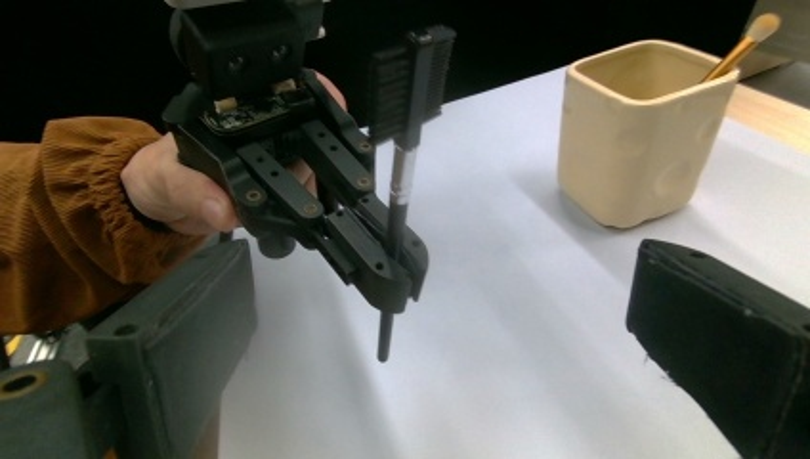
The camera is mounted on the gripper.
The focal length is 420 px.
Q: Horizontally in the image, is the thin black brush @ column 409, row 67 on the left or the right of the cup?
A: left
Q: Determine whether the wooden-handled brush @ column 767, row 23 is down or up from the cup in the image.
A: up
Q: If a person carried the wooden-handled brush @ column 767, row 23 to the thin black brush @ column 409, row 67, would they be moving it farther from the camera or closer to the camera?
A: closer
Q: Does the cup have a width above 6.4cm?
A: yes
